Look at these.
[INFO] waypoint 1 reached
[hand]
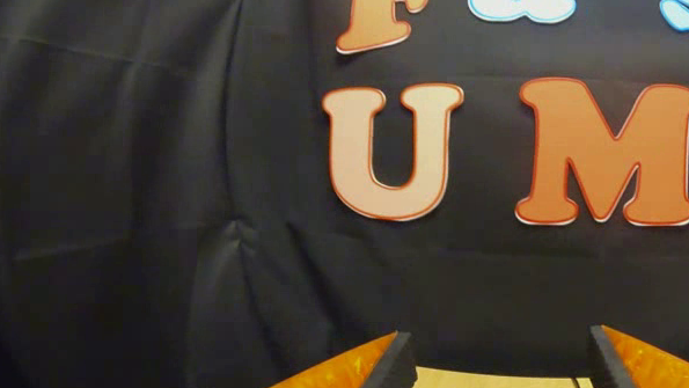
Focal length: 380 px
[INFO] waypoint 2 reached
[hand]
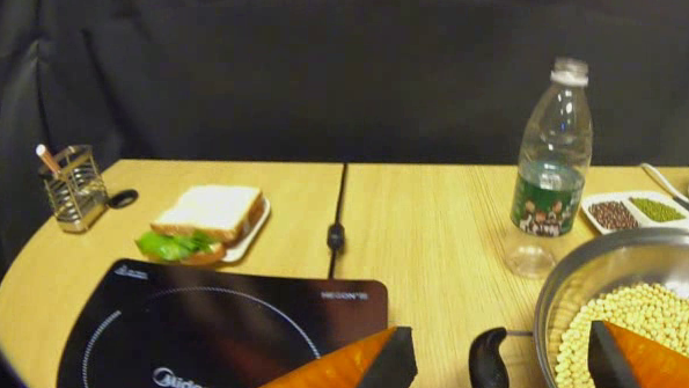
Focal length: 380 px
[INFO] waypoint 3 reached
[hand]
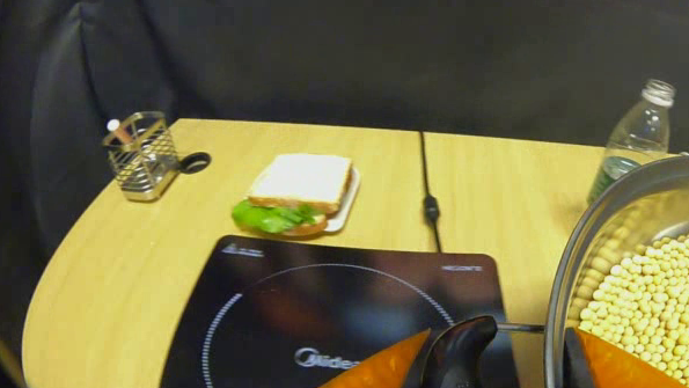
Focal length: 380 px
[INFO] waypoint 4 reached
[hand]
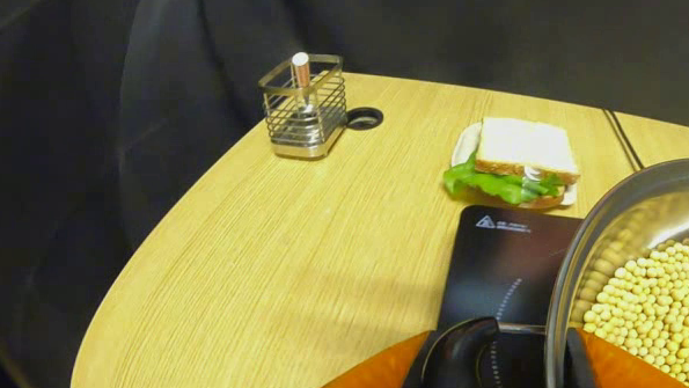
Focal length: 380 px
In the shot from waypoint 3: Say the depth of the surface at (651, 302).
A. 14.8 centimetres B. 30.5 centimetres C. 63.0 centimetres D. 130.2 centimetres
A

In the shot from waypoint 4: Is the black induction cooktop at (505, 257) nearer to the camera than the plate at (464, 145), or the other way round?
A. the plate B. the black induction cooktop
B

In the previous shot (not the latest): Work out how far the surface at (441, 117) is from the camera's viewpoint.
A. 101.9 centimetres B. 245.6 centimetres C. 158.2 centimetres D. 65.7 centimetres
D

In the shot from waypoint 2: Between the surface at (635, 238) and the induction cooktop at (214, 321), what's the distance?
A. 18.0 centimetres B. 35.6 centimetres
B

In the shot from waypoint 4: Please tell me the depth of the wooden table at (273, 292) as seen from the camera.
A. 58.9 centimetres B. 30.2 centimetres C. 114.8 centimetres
B

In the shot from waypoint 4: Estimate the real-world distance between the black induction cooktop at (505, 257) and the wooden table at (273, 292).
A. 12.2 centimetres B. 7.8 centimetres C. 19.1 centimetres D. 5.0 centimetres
C

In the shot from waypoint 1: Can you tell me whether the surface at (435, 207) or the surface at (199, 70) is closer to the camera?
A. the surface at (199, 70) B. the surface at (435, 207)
B

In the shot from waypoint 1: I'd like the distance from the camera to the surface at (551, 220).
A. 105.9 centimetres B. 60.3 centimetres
B

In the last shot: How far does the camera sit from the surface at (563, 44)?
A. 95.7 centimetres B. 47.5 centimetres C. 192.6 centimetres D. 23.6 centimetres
B

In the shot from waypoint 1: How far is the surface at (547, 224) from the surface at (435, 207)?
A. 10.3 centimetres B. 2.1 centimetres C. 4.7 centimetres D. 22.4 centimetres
D

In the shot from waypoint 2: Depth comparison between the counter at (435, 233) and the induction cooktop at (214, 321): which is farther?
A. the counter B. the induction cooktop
A

